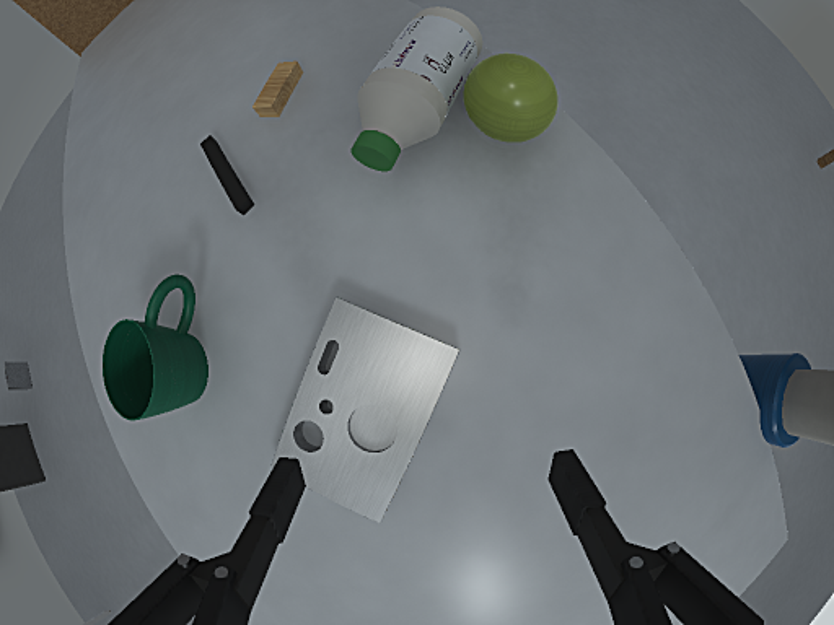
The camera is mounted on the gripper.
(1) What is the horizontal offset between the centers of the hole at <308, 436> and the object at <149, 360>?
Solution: 132mm
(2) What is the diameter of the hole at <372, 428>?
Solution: 32mm
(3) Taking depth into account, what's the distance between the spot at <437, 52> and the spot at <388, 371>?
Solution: 213mm
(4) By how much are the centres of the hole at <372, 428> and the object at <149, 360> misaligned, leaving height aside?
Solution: 173mm
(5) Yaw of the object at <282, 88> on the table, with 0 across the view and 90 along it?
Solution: 76°
